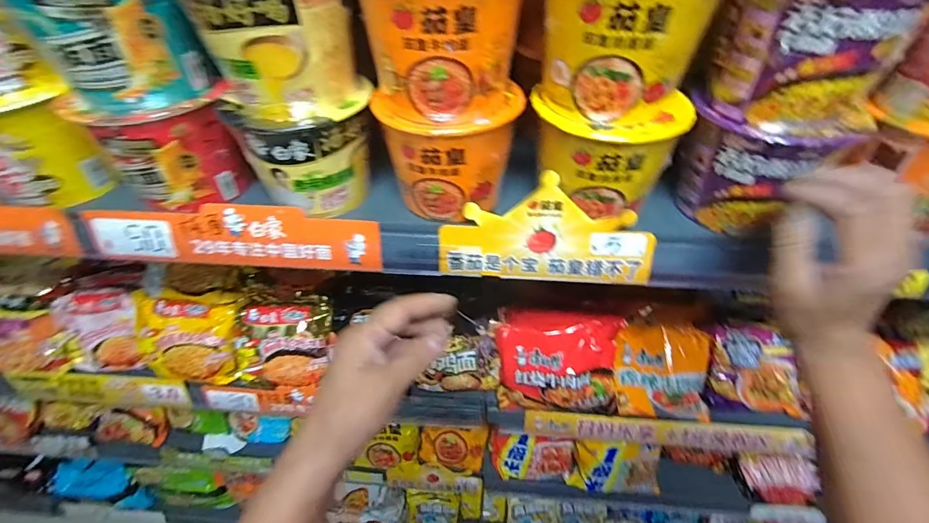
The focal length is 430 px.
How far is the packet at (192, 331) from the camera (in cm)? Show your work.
Endpoints: (135, 306), (240, 306)
True size ≈ 16.0 cm
Size in pixels = 240 − 135 = 105 px
Depth = focal length × true size / size in pixels = 430 × 16.0 / 105 = 65.5 cm
